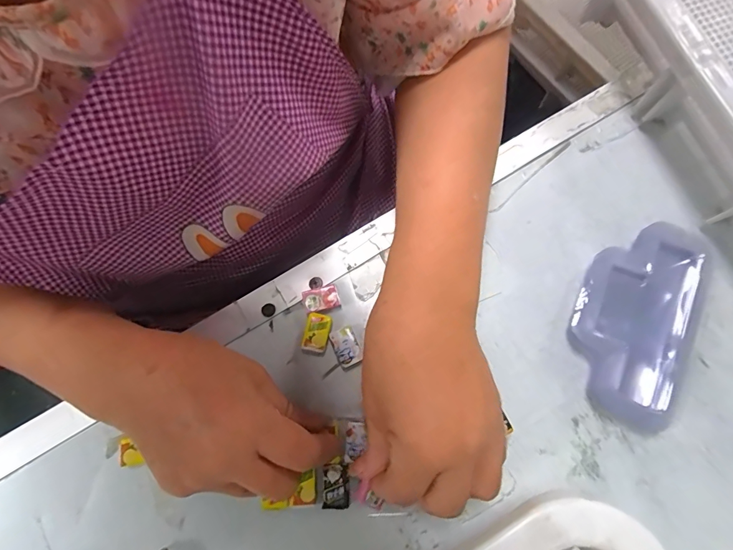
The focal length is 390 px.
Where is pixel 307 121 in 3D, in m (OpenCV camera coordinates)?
(-0.033, -0.086, 0.220)

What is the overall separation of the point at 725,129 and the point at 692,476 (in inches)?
8.90

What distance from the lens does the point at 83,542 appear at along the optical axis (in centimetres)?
24.8

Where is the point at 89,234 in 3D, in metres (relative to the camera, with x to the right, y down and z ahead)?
(-0.148, -0.022, 0.210)

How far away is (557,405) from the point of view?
0.883ft

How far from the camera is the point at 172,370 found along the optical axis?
209 mm

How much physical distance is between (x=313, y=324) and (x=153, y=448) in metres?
0.117

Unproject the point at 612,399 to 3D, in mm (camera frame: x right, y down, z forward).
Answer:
(159, 80, 253)

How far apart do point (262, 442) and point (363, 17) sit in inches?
9.69

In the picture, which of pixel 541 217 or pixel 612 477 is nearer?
pixel 612 477

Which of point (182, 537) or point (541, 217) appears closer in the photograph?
point (182, 537)

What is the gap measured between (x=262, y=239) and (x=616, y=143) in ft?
0.978

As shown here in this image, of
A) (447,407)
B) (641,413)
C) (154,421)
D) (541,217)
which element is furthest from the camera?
(541,217)

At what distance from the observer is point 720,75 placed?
250mm

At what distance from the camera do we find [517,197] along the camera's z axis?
12.10 inches

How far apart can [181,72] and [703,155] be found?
14.27 inches

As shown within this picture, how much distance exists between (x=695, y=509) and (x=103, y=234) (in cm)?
39.5

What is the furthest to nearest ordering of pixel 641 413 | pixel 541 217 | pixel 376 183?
pixel 376 183 → pixel 541 217 → pixel 641 413

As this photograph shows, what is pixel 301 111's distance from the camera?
0.699 feet

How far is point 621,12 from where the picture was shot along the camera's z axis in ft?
1.045

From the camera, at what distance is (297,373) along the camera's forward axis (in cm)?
27.2

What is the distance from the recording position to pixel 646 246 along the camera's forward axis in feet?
0.937

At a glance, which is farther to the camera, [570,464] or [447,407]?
[570,464]
